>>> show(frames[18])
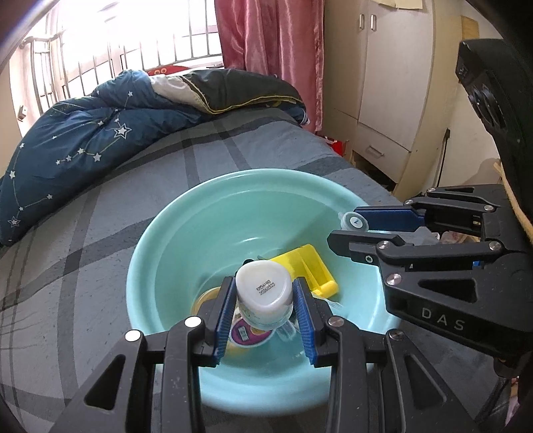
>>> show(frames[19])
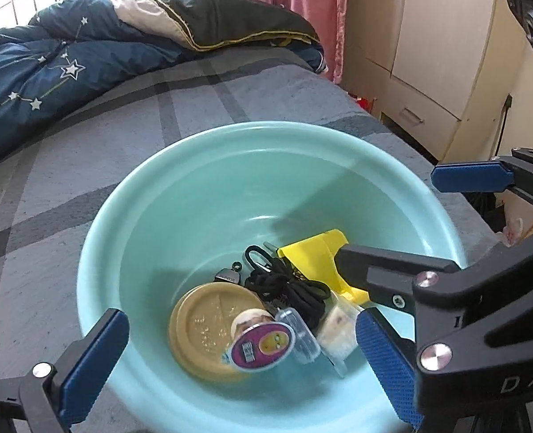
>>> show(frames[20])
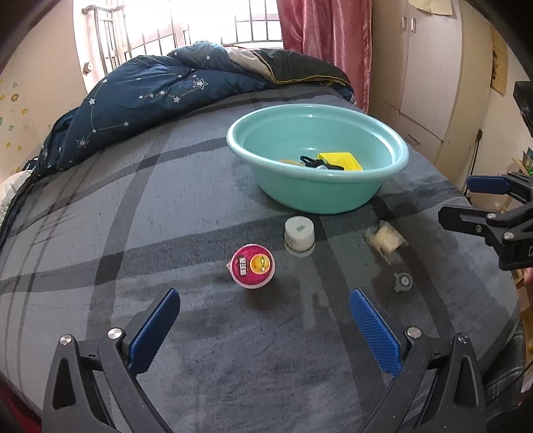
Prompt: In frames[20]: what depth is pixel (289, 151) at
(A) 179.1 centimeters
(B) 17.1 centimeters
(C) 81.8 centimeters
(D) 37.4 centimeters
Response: (D)

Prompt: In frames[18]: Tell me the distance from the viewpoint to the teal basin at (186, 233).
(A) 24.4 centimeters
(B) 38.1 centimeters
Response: (A)

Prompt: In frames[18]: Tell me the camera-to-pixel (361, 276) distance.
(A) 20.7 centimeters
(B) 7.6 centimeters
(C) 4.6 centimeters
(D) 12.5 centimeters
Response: (A)

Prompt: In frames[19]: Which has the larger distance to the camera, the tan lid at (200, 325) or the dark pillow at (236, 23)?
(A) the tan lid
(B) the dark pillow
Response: (B)

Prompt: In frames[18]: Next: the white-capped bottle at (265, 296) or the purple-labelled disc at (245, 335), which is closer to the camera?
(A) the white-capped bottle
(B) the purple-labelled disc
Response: (A)

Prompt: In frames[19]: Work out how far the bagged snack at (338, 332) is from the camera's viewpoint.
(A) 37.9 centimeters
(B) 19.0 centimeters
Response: (B)

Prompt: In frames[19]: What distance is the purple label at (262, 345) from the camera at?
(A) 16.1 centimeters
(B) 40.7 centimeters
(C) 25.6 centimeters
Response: (A)

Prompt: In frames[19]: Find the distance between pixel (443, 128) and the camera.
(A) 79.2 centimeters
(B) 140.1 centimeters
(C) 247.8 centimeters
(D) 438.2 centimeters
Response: (A)

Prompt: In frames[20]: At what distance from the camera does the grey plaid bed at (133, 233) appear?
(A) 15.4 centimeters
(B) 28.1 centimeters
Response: (B)

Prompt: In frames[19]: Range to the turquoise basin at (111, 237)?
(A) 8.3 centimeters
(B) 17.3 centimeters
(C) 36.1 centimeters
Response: (B)

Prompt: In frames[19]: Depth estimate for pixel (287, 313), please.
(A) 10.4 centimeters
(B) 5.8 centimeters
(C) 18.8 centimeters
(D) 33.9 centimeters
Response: (C)

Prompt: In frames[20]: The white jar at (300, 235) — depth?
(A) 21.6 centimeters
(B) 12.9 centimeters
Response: (A)

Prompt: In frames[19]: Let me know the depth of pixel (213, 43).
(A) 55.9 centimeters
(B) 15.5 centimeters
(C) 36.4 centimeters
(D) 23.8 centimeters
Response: (A)

